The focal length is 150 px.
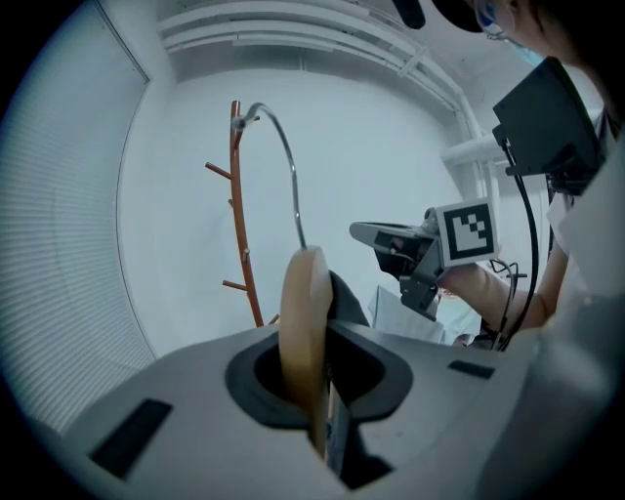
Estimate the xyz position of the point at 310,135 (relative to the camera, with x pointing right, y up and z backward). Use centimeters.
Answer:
(-1.8, 69.8, -76.9)

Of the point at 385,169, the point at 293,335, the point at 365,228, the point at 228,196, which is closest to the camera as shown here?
the point at 293,335

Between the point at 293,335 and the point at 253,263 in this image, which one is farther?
the point at 253,263

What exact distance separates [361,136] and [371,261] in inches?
34.20

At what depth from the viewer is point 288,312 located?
0.08 m

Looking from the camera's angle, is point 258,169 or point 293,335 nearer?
point 293,335

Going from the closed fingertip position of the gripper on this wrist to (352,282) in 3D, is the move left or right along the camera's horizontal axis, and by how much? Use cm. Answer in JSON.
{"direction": "right", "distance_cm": 24.9}

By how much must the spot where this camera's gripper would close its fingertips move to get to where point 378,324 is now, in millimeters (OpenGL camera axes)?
(474, -506, -857)

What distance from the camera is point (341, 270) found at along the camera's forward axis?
2.987ft

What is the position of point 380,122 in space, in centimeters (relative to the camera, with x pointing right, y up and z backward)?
(50.8, 95.8, -85.1)

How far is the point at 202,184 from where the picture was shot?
0.64 meters

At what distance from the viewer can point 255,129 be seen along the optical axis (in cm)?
67.7

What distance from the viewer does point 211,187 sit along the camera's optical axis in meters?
0.66

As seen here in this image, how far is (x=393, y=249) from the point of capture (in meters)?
0.19

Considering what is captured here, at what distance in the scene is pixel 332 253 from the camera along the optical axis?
2.908ft

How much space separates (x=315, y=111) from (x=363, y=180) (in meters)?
0.56

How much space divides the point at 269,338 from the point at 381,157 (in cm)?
118.5

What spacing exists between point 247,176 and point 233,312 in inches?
30.73

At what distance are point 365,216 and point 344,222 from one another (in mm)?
159

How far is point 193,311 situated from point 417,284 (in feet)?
3.42

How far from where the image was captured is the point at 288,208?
0.81 meters

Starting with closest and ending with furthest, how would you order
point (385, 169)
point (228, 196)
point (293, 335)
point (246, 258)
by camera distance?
point (293, 335) → point (246, 258) → point (228, 196) → point (385, 169)

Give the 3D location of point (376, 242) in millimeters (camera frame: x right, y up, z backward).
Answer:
(91, 9, -201)

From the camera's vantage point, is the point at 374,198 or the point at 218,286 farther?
the point at 374,198

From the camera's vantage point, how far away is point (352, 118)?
80.4cm

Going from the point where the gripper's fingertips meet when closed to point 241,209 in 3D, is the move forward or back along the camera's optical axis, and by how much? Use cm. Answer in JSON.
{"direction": "forward", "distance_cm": 28.2}

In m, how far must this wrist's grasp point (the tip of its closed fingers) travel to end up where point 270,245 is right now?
0.74
